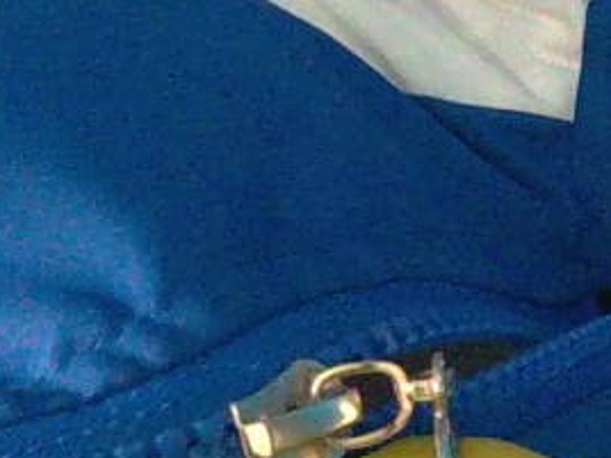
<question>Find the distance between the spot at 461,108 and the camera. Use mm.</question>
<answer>195</answer>
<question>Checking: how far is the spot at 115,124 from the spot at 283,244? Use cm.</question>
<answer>3.7</answer>
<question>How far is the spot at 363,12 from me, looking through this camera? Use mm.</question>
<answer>194</answer>
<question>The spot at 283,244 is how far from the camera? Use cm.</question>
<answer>15.8</answer>
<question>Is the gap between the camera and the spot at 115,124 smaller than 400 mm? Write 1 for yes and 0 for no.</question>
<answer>1</answer>
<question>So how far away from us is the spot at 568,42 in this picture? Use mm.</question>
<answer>187</answer>
